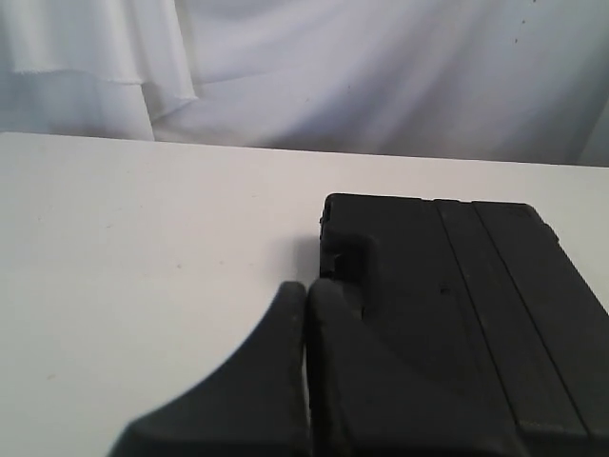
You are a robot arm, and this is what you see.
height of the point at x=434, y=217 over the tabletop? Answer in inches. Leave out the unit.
2.3

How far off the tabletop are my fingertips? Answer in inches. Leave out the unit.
8.2

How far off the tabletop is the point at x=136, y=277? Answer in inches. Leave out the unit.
0.0

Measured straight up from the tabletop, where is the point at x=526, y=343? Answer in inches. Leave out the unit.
2.3

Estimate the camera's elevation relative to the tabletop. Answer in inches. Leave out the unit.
11.7

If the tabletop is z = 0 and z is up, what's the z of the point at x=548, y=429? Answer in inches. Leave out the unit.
2.3

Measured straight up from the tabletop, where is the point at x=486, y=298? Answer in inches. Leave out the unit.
2.3

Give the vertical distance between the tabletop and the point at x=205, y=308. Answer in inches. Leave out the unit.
0.0

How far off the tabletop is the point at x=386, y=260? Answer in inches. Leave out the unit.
2.3

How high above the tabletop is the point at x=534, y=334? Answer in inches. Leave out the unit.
2.3

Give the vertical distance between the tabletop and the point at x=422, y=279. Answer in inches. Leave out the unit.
2.3

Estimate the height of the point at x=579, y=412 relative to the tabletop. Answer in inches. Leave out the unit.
2.3

